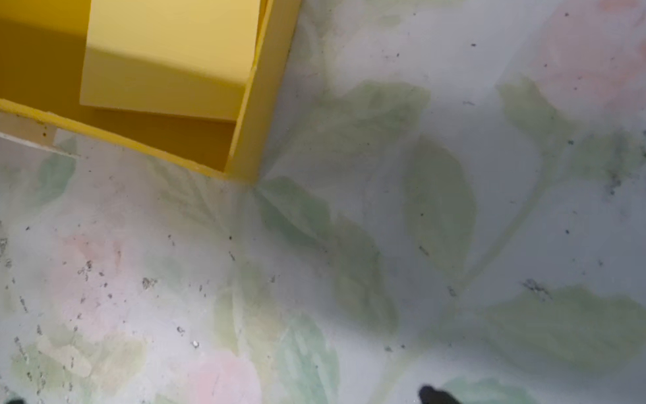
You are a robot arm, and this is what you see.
How far back from the lens is pixel (587, 240)? About 18.9 cm.
How far away from the viewer does pixel (566, 315) sit? Its depth is about 18.8 cm.
What's the depth of pixel (502, 292) in this frame? Depth: 18.8 cm.
what depth is pixel (500, 194) at That's 18.9 cm.
What's the distance from my viewpoint to pixel (369, 99)? The depth is 19.0 cm.
Depth of pixel (497, 176) from the viewer? Roughly 18.9 cm from the viewpoint.
